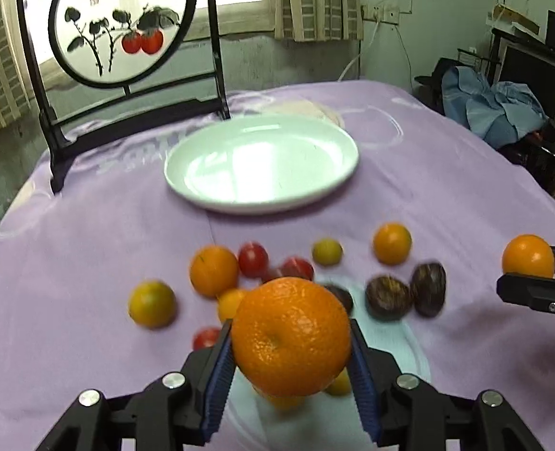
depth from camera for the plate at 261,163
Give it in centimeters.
39.9 cm.
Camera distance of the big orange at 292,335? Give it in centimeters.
8.7 cm.
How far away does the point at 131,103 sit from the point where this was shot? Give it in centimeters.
96.4 cm.
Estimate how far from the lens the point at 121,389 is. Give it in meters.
0.177 m.
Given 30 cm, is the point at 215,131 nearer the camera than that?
No.
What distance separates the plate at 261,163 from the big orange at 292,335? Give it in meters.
0.335 m.
